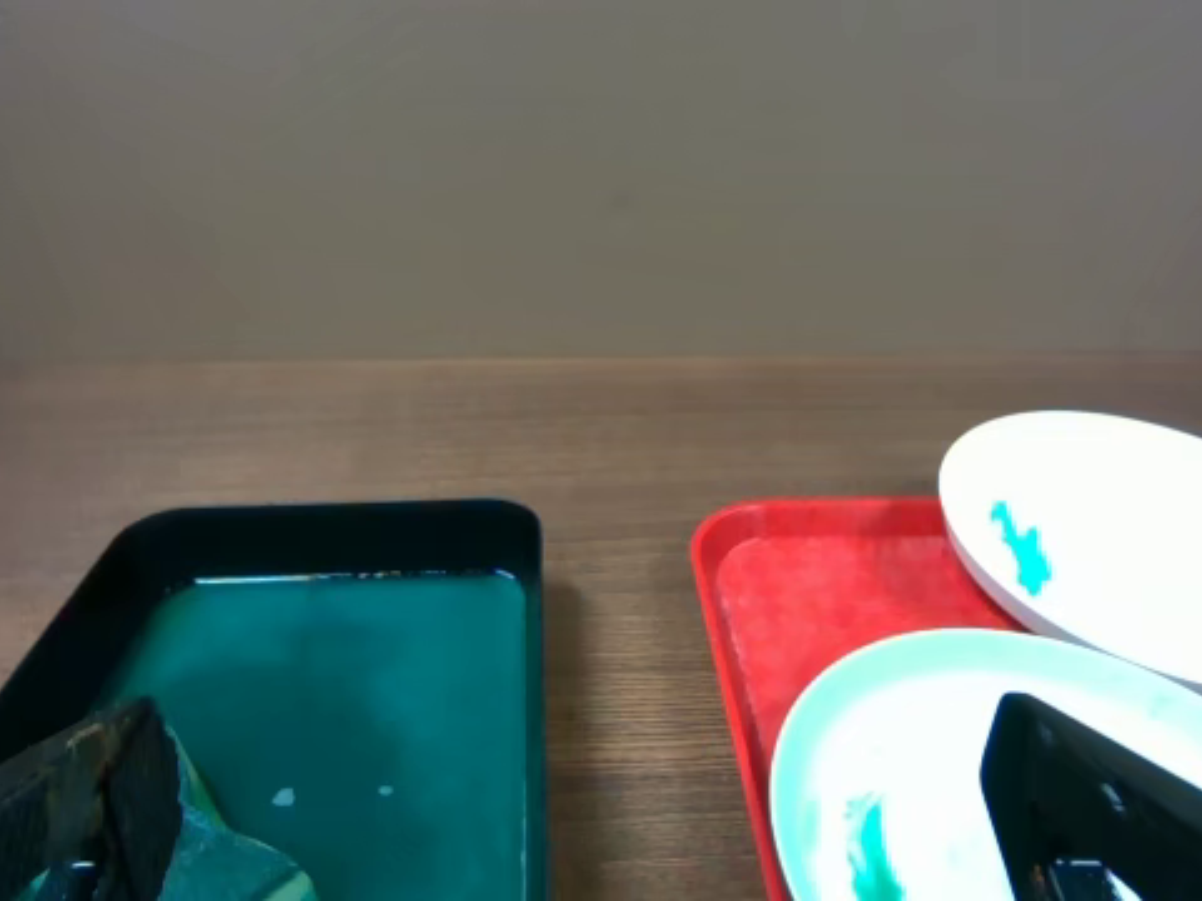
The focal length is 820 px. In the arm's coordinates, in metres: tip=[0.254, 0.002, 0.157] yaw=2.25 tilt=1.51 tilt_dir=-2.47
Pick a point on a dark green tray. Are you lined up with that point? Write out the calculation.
Dark green tray: pixel (321, 629)
Going straight down, the gripper lands: below the image
Error right in the image: about -0.113 m
Error up in the image: about 0.204 m
Image right, in the arm's axes = (cos(yaw), sin(yaw)) = (cos(2.25), sin(2.25)) = (-0.628, 0.778)
Image up, in the arm's axes = (-sin(yaw), cos(yaw)) = (-0.778, -0.628)
Move = error right * image right + error up * image up = -0.113 * (-0.628, 0.778) + 0.204 * (-0.778, -0.628) = (-0.088, -0.216) m
Target = tip + move = (0.254, 0.002) + (-0.088, -0.216) = (0.166, -0.214) m
Length of the move = sqrt((-0.088)^2 + (-0.216)^2) = 0.233 m
Lined up (within 0.02 m)? 0.233 >= 0.02, so no
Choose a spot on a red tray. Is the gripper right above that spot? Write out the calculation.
Red tray: pixel (827, 574)
Going straight down, the gripper lands: below the image
Error right in the image: about 0.118 m
Error up in the image: about 0.243 m
Image right, in the arm's axes = (cos(yaw), sin(yaw)) = (cos(2.25), sin(2.25)) = (-0.628, 0.778)
Image up, in the arm's axes = (-sin(yaw), cos(yaw)) = (-0.778, -0.628)
Move = error right * image right + error up * image up = 0.118 * (-0.628, 0.778) + 0.243 * (-0.778, -0.628) = (-0.263, -0.061) m
Target = tip + move = (0.254, 0.002) + (-0.263, -0.061) = (-0.009, -0.059) m
Length of the move = sqrt((-0.263)^2 + (-0.061)^2) = 0.270 m
Lined up (within 0.02 m)? 0.270 >= 0.02, so no
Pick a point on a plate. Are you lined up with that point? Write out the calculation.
Plate: pixel (890, 722)
Going straight down, the gripper lands: below the image
Error right in the image: about 0.118 m
Error up in the image: about 0.151 m
Image right, in the arm's axes = (cos(yaw), sin(yaw)) = (cos(2.25), sin(2.25)) = (-0.628, 0.778)
Image up, in the arm's axes = (-sin(yaw), cos(yaw)) = (-0.778, -0.628)
Move = error right * image right + error up * image up = 0.118 * (-0.628, 0.778) + 0.151 * (-0.778, -0.628) = (-0.192, -0.003) m
Target = tip + move = (0.254, 0.002) + (-0.192, -0.003) = (0.062, -0.001) m
Length of the move = sqrt((-0.192)^2 + (-0.003)^2) = 0.192 m
Lined up (within 0.02 m)? 0.192 >= 0.02, so no
